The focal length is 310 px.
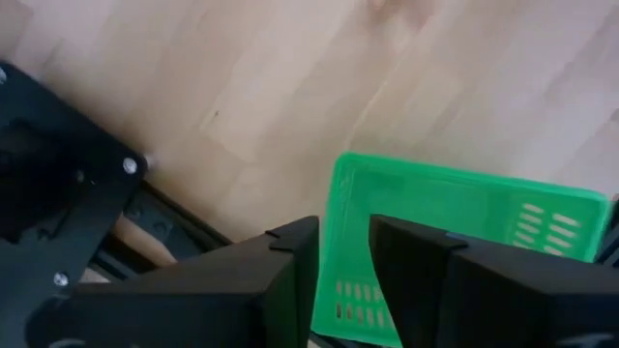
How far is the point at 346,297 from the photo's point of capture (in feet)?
0.804

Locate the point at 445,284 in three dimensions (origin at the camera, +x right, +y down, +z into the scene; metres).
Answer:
(0.026, 0.021, 0.061)

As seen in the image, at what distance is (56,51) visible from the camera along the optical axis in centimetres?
24.5

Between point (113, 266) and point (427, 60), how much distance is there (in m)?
0.300

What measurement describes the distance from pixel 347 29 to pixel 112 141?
200 mm

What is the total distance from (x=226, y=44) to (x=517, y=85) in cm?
22.8

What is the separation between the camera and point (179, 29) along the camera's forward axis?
0.789 ft

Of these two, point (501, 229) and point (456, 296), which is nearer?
point (456, 296)

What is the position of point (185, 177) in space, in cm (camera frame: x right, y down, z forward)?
(-10.5, 0.2, 25.8)

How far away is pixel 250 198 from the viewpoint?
259mm

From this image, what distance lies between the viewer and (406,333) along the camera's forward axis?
0.076 meters

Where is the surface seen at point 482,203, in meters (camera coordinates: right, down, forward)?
(0.136, 0.022, 0.249)

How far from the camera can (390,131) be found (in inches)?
9.77

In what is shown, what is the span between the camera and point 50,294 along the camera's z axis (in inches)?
10.01

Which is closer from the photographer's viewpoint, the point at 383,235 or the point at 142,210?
the point at 383,235

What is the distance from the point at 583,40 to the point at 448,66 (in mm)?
102

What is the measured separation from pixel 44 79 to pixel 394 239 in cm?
30.3

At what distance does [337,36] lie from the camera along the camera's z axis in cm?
23.8

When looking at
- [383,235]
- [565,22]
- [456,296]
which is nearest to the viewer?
[456,296]

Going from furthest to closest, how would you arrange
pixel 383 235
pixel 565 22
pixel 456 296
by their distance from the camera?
pixel 565 22 → pixel 383 235 → pixel 456 296

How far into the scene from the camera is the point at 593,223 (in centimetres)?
18.0

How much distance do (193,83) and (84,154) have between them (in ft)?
0.328

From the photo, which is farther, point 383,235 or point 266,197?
point 266,197
